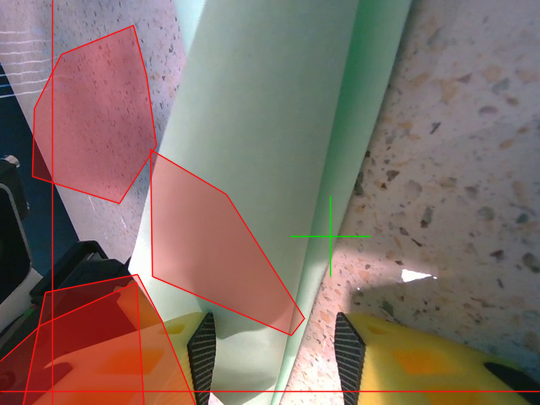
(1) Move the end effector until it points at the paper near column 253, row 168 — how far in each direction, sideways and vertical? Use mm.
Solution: left: 6, up: 45
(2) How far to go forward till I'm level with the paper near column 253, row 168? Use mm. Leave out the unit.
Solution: 7
